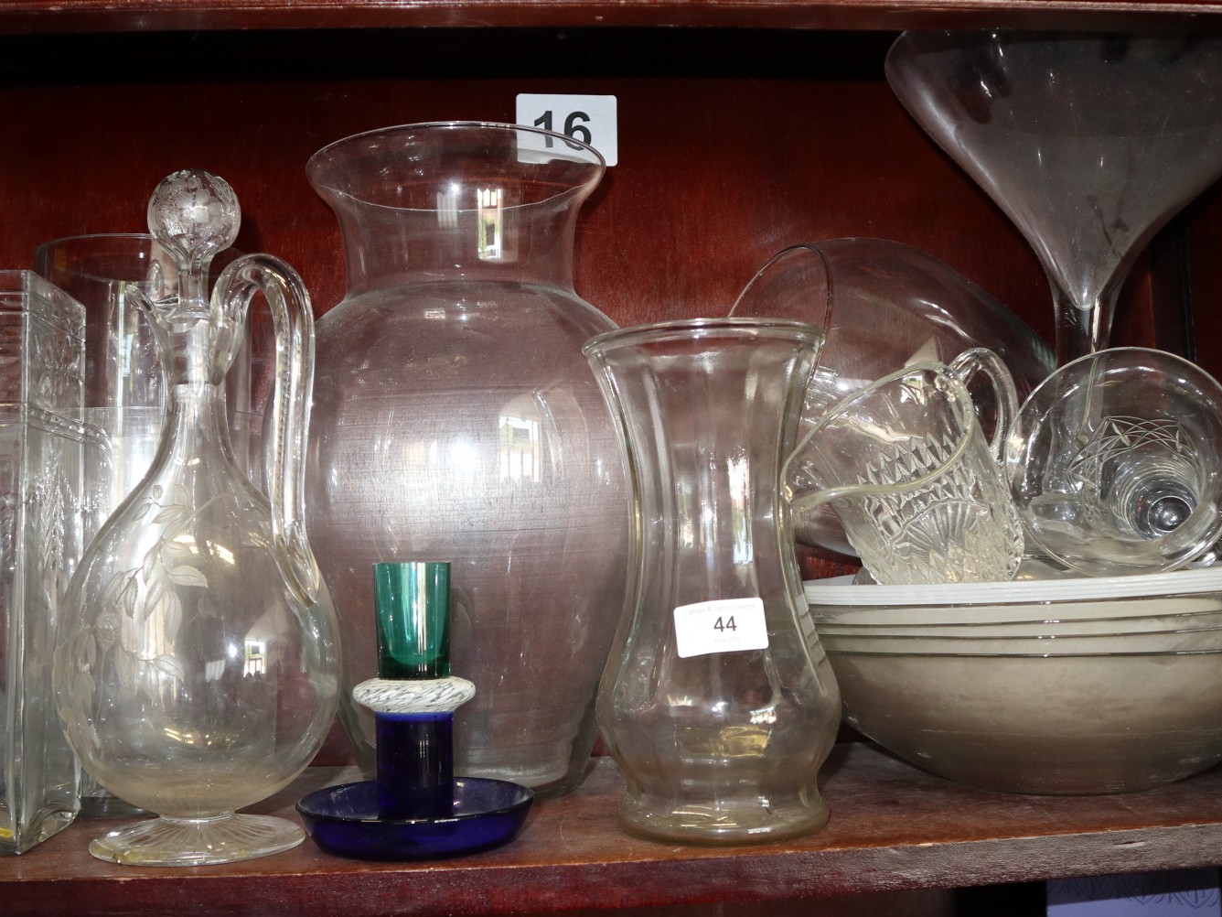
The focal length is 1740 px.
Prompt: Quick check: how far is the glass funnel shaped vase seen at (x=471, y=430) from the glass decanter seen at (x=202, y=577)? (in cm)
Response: Looks like 14.4 cm.

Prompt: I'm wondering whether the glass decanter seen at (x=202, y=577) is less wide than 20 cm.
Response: yep

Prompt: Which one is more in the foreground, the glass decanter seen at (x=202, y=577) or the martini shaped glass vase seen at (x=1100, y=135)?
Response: It's the glass decanter.

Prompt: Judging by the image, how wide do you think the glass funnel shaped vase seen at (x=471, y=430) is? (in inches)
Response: Roughly 5.3 in.

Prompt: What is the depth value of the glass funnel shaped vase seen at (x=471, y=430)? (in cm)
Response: Depth: 79.9 cm.

